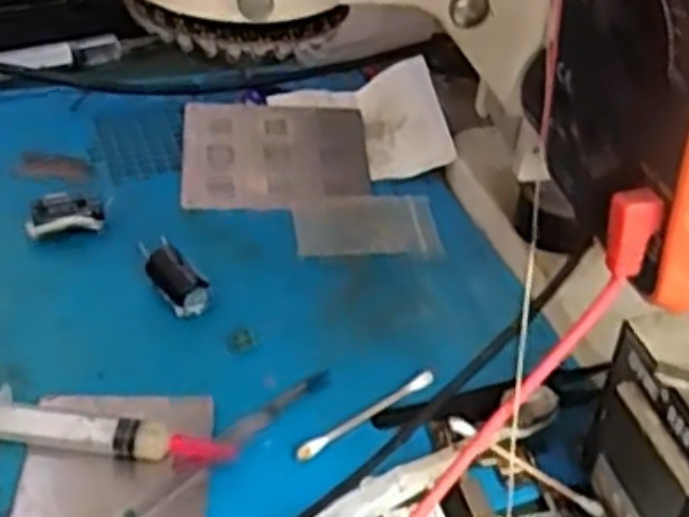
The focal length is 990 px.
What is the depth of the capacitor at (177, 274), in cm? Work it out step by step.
Edges: (148, 248), (204, 313)
True span: about 3.9 cm
Apparent span = sqrt((204 - 148)^2 + (313 - 248)^2) = 86 px
Depth = focal length * true span / apparent span = 990 * 3.9 / 86 = 44.9 cm
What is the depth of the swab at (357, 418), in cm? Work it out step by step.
Edges: (295, 458), (432, 372)
True span: about 6.7 cm
Apparent span = sqrt((432 - 295)^2 + (458 - 372)^2) = 162 px
Depth = focal length * true span / apparent span = 990 * 6.7 / 162 = 40.9 cm
